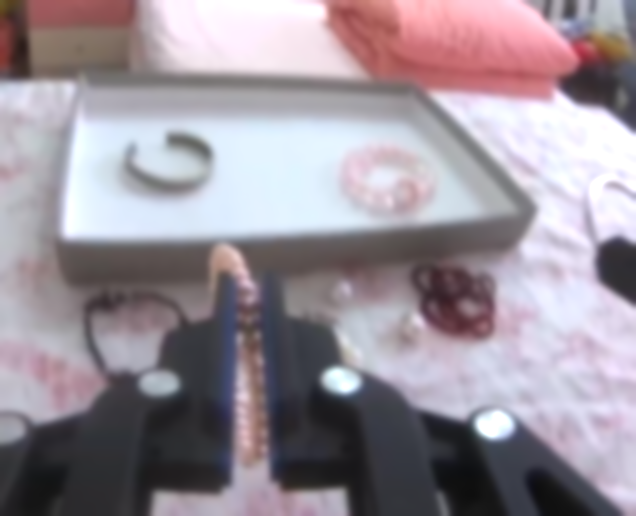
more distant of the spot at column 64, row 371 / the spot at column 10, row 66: The spot at column 10, row 66.
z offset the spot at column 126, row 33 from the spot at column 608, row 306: 54.2 in.
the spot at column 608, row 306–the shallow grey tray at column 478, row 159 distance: 6.6 in.
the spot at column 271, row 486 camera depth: 8.0 in.
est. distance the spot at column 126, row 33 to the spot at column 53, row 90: 62.6 in.
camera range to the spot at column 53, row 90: 15.5 in.
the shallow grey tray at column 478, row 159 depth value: 16.1 in.
